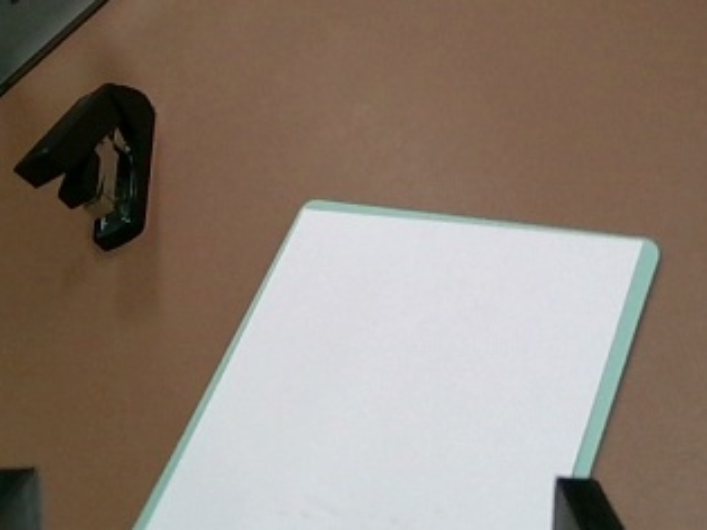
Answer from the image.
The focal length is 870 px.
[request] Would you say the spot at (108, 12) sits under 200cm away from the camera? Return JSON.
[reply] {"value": true}
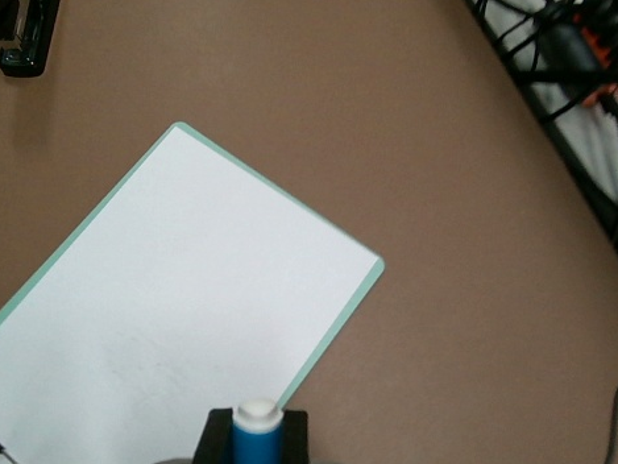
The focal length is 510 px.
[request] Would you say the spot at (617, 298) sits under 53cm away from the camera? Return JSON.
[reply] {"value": true}
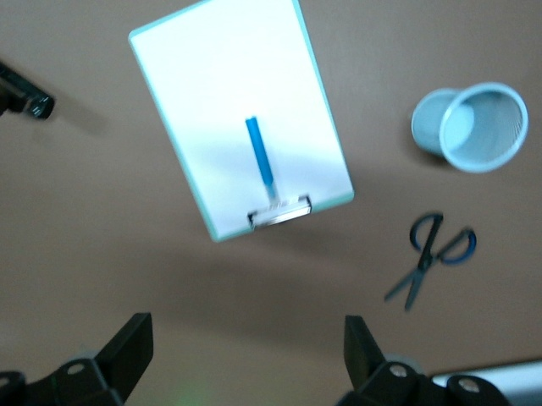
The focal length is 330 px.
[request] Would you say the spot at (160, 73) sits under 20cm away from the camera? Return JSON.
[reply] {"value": false}
